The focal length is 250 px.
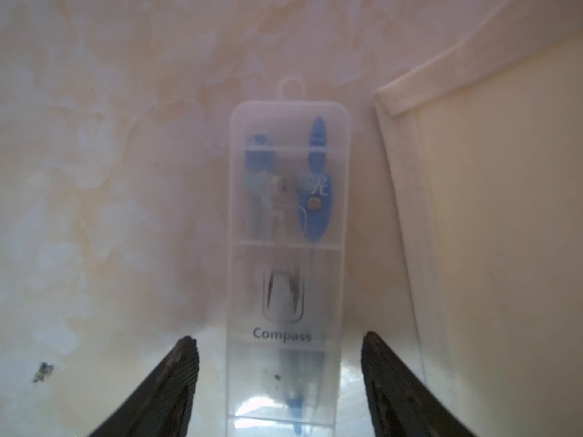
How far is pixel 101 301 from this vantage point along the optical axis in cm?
11.1

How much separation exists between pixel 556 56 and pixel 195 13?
5.44 inches

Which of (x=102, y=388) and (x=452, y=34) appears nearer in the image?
(x=452, y=34)

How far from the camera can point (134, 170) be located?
105 millimetres

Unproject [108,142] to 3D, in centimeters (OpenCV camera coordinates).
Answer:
(-8.2, -3.2, 10.4)

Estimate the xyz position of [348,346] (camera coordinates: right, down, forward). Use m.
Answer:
(0.024, 0.051, 0.107)

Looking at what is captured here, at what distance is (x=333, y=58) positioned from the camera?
9.8 cm

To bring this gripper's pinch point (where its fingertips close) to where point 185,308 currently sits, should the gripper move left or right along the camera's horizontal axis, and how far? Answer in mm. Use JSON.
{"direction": "left", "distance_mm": 44}

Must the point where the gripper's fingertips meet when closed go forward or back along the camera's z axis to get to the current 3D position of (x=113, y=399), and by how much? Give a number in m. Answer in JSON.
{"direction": "forward", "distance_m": 0.018}

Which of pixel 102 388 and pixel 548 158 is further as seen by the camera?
pixel 102 388

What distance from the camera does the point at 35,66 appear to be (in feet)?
0.34

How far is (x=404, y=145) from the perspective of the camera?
0.318ft

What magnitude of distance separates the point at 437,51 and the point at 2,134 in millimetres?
191

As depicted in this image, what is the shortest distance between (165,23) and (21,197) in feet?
0.33

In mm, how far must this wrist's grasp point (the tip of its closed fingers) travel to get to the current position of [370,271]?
46

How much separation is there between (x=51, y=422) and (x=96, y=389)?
0.099 feet

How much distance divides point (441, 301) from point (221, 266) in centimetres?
9.1

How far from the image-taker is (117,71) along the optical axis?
10.2 cm

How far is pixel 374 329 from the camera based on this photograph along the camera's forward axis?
0.345ft

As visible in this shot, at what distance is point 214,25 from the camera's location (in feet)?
0.32

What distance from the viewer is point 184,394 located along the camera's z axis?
7.8cm

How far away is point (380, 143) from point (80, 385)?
0.17 meters

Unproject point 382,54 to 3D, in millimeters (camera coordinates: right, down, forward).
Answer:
(35, -60, 96)

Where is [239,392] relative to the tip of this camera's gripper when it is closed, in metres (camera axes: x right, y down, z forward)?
(-0.019, 0.022, 0.010)
